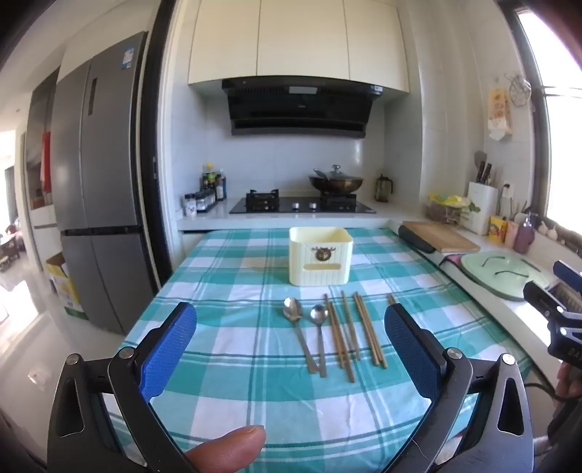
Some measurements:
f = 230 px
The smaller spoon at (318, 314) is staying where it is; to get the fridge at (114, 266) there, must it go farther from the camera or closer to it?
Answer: closer
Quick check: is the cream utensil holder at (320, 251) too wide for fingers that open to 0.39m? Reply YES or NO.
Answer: NO
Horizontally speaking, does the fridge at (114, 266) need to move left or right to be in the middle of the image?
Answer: right
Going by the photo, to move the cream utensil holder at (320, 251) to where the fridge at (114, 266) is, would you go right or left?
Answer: left
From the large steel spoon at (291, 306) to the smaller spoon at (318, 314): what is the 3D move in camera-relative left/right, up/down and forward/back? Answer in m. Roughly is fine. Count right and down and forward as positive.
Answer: (0.06, 0.01, -0.02)
